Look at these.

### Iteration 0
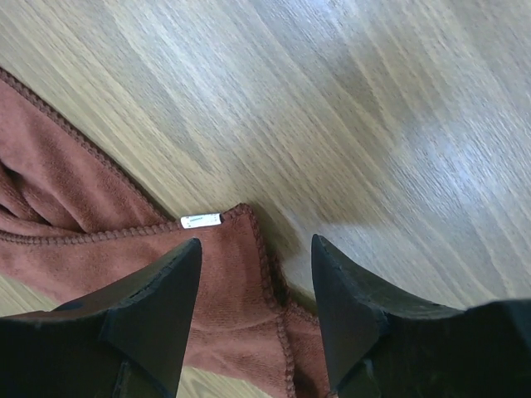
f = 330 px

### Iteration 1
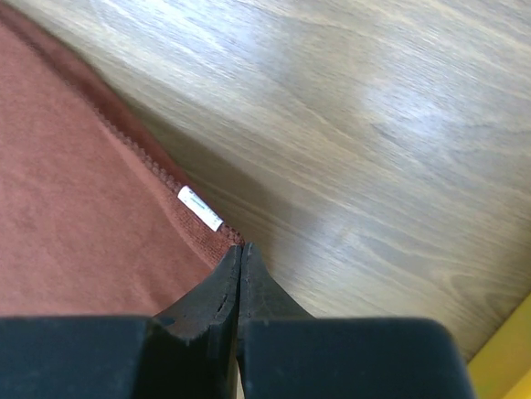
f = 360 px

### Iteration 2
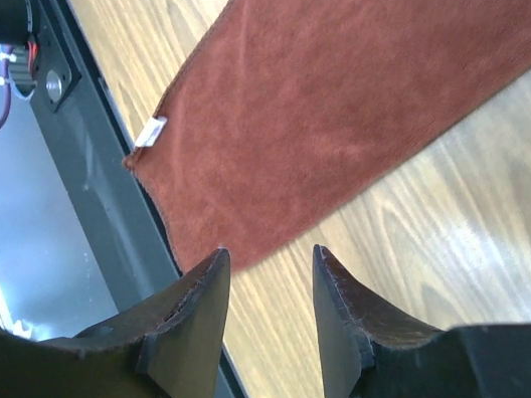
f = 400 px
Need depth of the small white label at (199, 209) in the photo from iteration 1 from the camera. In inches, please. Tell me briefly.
Close to 7.8 inches.
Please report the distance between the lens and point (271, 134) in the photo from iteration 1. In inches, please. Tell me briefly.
Estimated at 7.9 inches.
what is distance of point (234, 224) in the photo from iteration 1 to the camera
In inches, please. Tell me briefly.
Somewhere near 8.8 inches.
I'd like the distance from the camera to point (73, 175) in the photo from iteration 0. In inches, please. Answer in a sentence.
It's 7.5 inches away.
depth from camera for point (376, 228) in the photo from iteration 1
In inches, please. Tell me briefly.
8.2 inches or so.
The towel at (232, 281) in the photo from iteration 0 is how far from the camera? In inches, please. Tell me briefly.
6.7 inches, roughly.
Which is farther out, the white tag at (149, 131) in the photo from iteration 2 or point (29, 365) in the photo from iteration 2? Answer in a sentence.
It's the white tag at (149, 131) in the photo from iteration 2.
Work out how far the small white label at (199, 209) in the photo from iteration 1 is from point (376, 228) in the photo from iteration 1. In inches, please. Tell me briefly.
Looks like 4.0 inches.
